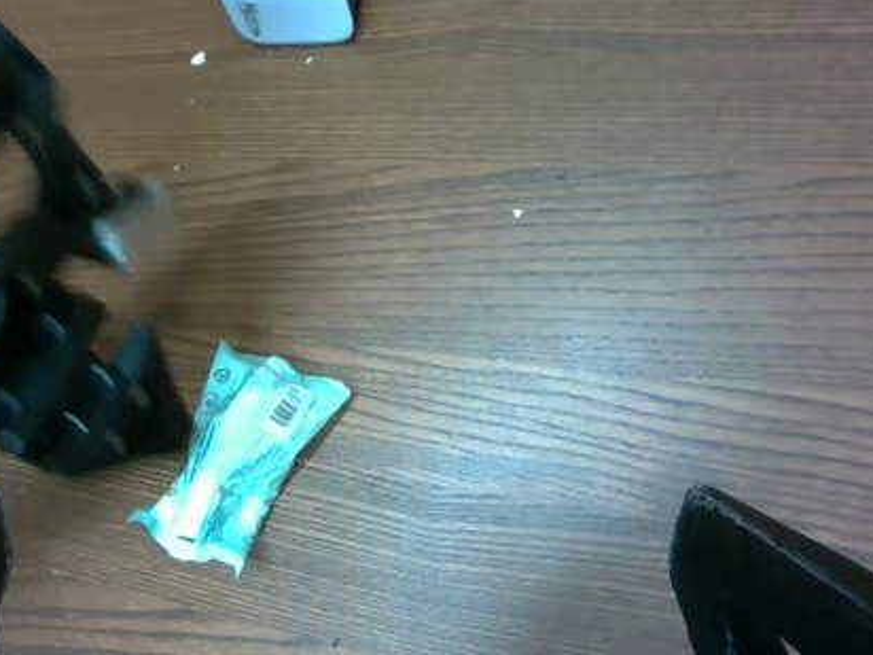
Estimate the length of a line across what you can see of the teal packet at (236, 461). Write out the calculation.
Real size ≈ 12.2 cm
Endpoints: (185, 560), (288, 363)
Size in the image = sqrt((288 - 185)^2 + (560 - 363)^2) = 222 px
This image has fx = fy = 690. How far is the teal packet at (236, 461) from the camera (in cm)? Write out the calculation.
Depth = focal length * real size / size in the image = 690 * 12.2 / 222 = 37.9 cm
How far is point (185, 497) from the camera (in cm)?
37.3
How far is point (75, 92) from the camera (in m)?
0.547
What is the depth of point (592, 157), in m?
0.409
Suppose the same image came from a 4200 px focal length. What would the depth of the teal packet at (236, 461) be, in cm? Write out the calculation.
Depth = focal length * real size / size in the image = 4200 * 12.2 / 222 = 230.8 cm
